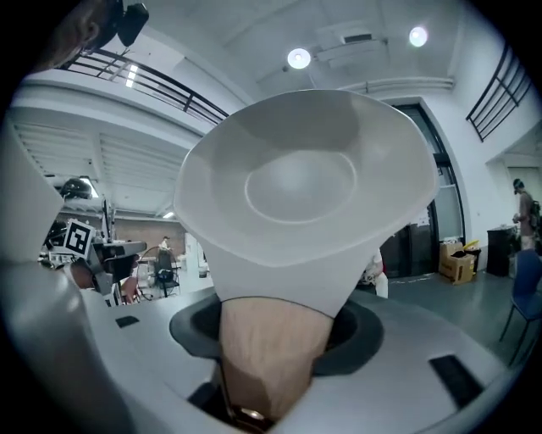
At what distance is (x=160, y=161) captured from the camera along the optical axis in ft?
6.111

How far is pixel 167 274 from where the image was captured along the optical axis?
1.532 metres

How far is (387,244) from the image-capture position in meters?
2.592

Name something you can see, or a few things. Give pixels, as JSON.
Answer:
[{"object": "wooden handle", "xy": [269, 357]}]

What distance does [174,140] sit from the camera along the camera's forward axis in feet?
4.081
